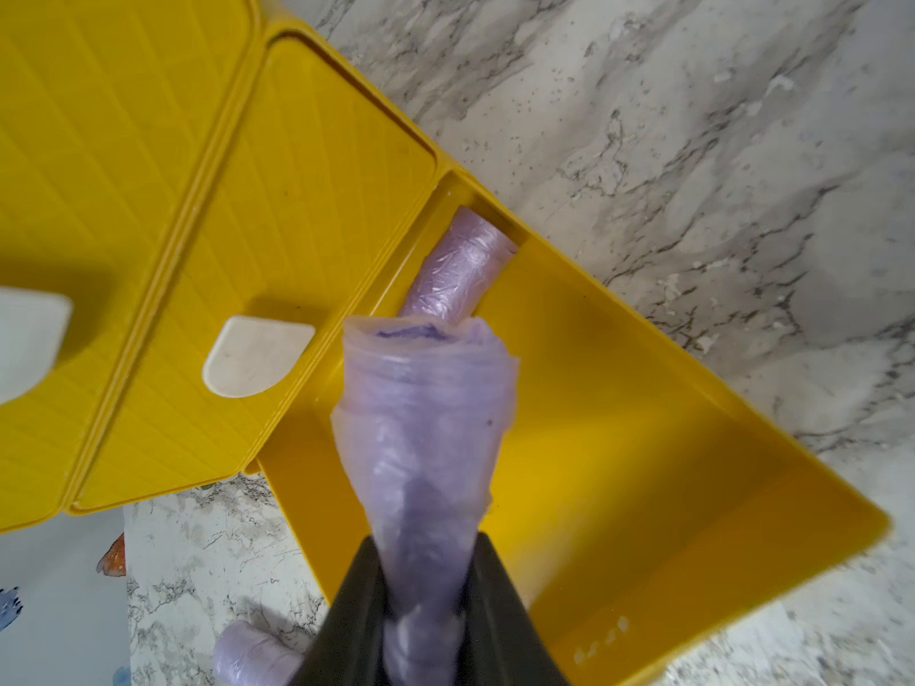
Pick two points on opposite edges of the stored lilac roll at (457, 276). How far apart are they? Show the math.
Real size ≈ 3.3 cm
Edge pixels: (427, 257), (484, 294)
Size in pixels = √((484 − 427)² + (294 − 257)²) = 68 px
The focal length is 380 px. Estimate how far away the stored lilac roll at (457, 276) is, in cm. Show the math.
Distance = focal length × real size ÷ size in pixels = 380 × 3.3 ÷ 68 = 18.4 cm
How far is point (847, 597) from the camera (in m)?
0.13
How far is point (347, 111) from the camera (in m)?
0.10
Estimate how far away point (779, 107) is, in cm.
14.8
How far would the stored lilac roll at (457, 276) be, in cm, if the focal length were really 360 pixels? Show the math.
Distance = focal length × real size ÷ size in pixels = 360 × 3.3 ÷ 68 = 17.5 cm
